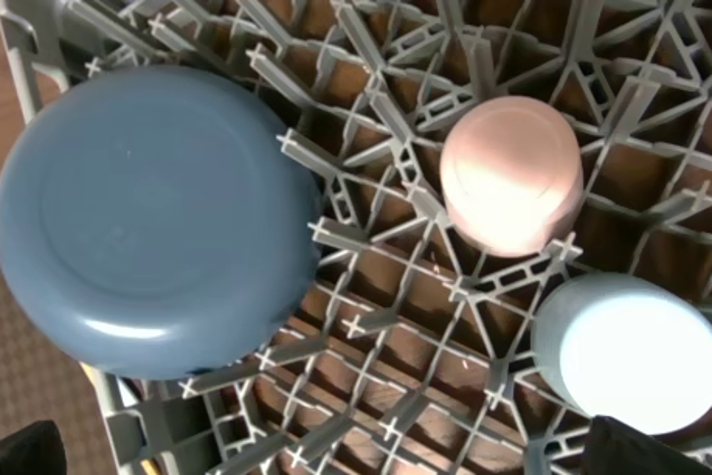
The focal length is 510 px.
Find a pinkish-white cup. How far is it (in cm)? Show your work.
Location: (512, 171)
Endpoints: (442, 188), (580, 165)
Size in the image = sqrt((580 - 442)**2 + (188 - 165)**2) = 140 px
Physical size ~ 5.7 cm
Depth = focal length * physical size / size in the image = 510 * 5.7 / 140 = 20.8 cm
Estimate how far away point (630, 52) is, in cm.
28.6
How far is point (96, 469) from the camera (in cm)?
41.3
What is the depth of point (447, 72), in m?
0.322
